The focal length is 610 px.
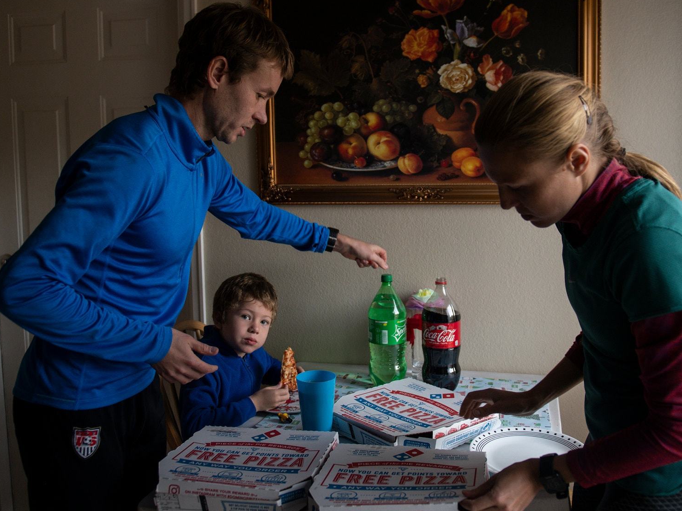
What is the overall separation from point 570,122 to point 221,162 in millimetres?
982

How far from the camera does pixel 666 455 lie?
79 cm

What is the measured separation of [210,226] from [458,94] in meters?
1.01

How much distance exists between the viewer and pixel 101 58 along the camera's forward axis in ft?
7.73

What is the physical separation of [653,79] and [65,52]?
6.97 feet

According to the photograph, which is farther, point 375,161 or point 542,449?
point 375,161

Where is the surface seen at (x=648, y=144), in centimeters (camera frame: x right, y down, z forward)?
(97, -35, 191)

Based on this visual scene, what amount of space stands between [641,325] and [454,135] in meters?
1.35

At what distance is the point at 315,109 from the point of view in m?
2.15

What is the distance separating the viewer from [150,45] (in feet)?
7.55

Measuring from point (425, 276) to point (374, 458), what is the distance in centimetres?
116

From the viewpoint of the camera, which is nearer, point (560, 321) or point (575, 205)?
point (575, 205)

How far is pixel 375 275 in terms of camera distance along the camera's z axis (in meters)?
2.19

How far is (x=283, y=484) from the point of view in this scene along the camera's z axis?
0.94 meters

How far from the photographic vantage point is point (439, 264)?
6.96 ft

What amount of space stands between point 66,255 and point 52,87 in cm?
163

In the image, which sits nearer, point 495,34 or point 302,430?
point 302,430

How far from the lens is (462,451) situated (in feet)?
3.48

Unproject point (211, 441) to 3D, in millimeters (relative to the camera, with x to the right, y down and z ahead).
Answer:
(-233, 336, 1107)

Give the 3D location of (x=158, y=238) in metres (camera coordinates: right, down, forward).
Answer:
(-0.37, -0.04, 1.24)

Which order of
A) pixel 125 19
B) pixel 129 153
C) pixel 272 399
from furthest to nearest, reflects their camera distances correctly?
pixel 125 19
pixel 272 399
pixel 129 153

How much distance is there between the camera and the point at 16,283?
3.38ft

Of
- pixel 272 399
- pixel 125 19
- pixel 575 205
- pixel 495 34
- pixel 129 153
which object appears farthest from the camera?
pixel 125 19
